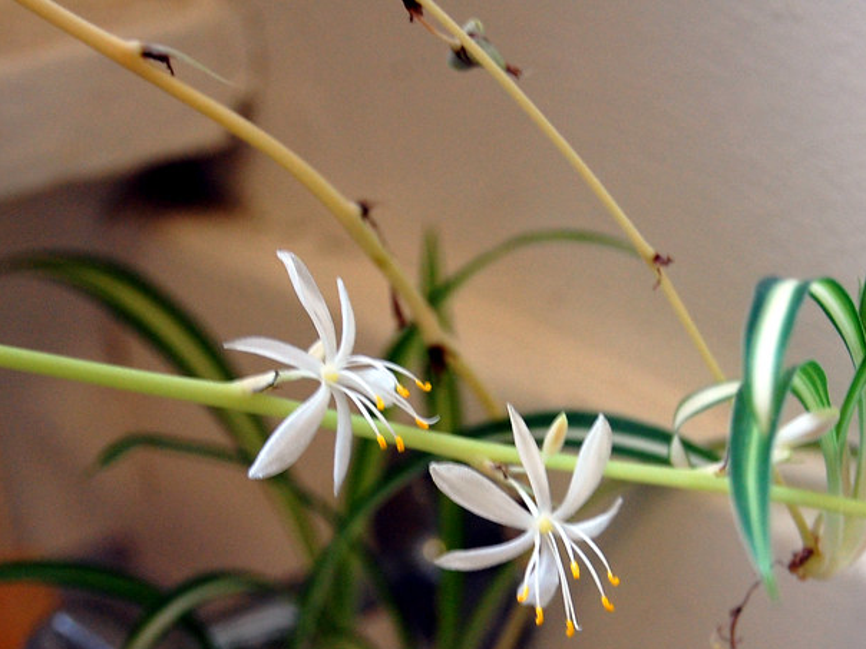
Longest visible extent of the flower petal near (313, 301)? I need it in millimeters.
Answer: Roughly 14 millimetres.
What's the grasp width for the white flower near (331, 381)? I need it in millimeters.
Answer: Looks like 28 millimetres.
